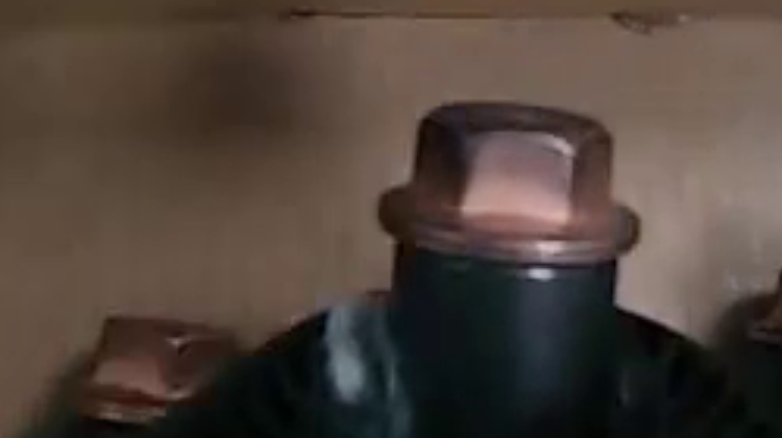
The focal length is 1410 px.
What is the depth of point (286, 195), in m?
0.161
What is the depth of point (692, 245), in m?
0.163
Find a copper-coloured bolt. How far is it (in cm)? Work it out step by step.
Position in the image: (511, 183)
Opposite edges: (503, 261), (520, 106)
Size in pixels = sqrt((520 - 503)**2 + (261 - 106)**2) = 156 px
True size ~ 1.2 cm
Depth = focal length * true size / size in pixels = 1410 * 1.2 / 156 = 10.8 cm
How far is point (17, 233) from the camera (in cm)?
15.6
